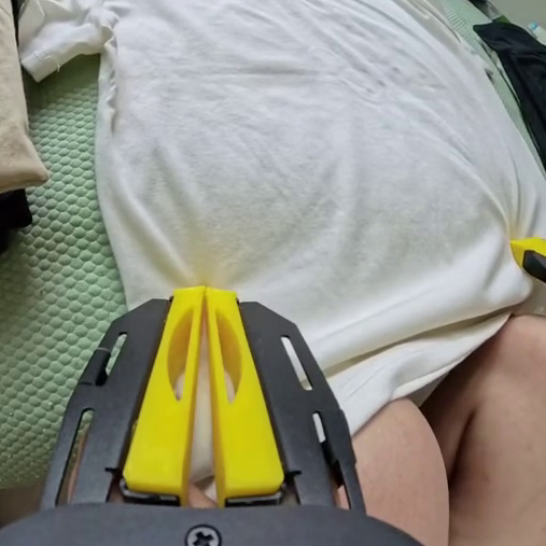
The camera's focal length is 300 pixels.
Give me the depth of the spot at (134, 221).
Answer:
About 167 millimetres.
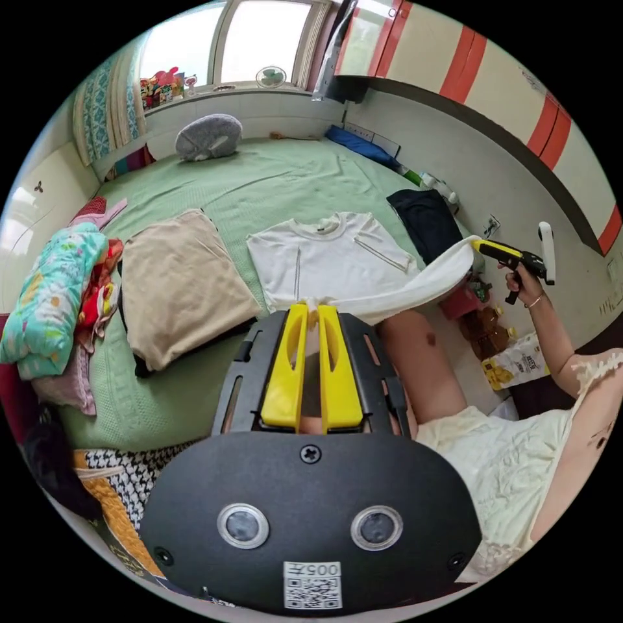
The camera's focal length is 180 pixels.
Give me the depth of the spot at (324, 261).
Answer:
About 516 millimetres.
